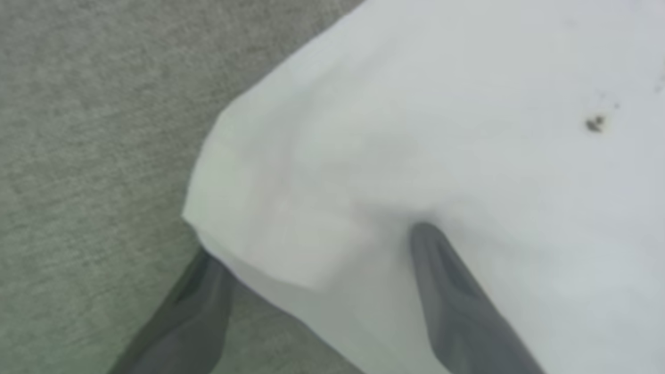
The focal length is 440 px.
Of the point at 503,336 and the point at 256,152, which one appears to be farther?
the point at 256,152

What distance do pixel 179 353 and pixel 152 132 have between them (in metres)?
0.046

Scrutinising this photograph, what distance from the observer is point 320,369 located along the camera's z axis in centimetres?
9.9

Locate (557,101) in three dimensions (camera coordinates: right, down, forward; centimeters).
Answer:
(5.5, -2.1, 10.6)

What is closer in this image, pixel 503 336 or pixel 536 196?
pixel 503 336

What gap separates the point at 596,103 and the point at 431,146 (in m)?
0.045

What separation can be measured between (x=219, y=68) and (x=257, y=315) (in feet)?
0.178

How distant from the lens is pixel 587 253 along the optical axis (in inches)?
4.28

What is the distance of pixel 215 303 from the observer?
8.3 cm

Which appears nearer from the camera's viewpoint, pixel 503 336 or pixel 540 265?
pixel 503 336

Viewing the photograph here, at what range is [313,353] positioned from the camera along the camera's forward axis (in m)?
0.099

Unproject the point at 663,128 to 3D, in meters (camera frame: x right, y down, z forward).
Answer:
(0.086, -0.015, 0.109)

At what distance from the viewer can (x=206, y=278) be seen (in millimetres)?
87

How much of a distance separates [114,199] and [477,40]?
88mm

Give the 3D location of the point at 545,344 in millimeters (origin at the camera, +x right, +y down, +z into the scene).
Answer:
(55, 40, 108)

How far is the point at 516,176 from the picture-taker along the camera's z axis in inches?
4.16

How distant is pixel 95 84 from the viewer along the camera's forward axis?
9.2 cm

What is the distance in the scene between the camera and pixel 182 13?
0.310 ft

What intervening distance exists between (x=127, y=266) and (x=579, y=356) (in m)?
0.113

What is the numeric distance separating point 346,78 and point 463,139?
0.102ft

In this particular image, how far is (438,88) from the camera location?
100 mm
